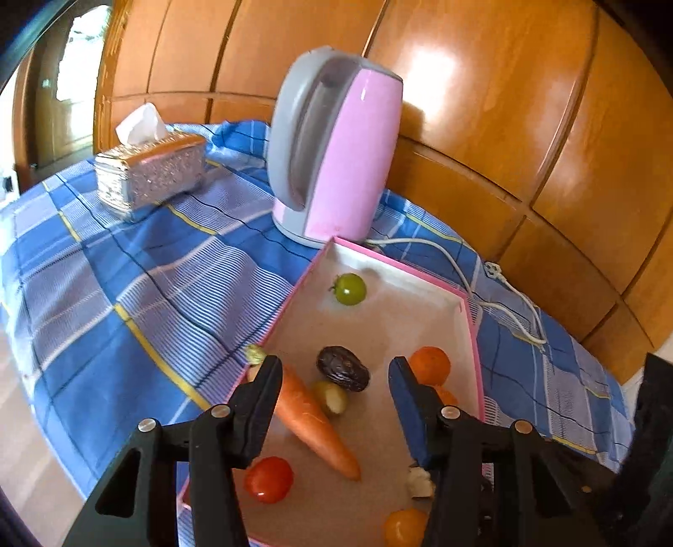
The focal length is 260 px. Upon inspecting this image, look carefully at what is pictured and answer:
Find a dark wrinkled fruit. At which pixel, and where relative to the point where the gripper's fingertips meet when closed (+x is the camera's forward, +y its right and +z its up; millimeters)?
(343, 368), offset (43, 6, -18)

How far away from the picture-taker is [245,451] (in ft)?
0.199

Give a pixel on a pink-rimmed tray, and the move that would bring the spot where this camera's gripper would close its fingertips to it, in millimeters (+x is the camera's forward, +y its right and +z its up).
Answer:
[420, 320], offset (144, 96, 4)

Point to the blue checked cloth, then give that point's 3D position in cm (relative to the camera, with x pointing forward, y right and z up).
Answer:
(126, 286), at (18.9, -20.0, 0.6)

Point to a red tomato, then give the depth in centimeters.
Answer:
(269, 480), 11.0 centimeters

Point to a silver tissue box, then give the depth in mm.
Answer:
[147,173], 248 mm

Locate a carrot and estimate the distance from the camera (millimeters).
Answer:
[311, 421], 140 millimeters

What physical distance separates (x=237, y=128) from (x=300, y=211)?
38.5cm

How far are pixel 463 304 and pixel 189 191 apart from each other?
1.432 feet

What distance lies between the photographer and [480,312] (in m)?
0.305

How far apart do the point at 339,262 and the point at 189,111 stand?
637mm

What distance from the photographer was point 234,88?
43.1 cm

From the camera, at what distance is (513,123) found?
291mm

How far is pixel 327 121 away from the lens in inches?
8.53

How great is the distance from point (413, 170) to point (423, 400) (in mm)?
442

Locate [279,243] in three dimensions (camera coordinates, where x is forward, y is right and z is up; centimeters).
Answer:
(31.0, -6.7, 6.1)

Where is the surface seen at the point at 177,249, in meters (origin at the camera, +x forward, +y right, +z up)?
(0.258, -0.182, 0.051)

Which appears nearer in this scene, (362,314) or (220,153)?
(362,314)

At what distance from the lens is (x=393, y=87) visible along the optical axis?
20.7cm

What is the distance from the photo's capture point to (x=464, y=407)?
194 mm

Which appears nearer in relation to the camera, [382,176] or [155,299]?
[155,299]

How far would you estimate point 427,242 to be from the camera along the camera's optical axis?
41.0cm

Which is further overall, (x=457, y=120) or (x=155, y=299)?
(x=457, y=120)
